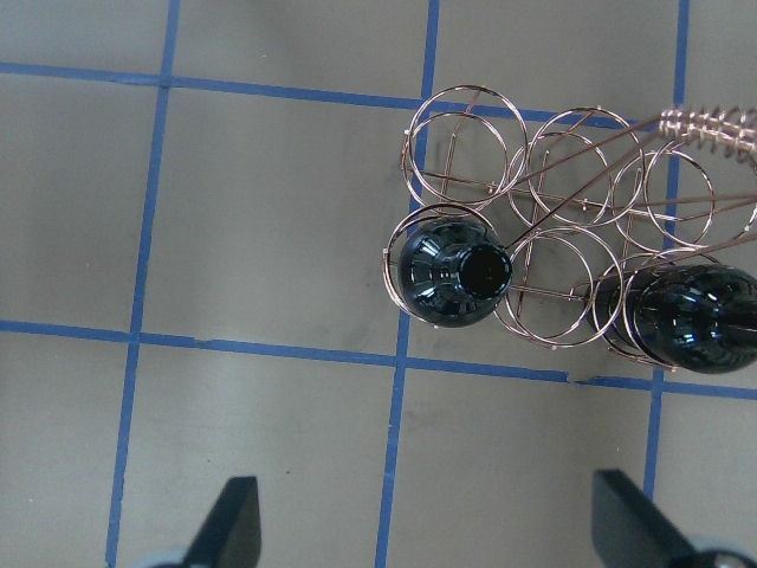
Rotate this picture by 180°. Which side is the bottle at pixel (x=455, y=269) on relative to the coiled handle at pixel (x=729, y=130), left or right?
right
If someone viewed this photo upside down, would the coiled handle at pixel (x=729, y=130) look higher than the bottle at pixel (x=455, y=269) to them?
no
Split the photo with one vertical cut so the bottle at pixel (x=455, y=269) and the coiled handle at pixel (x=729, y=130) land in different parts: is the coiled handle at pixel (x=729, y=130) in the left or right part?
right
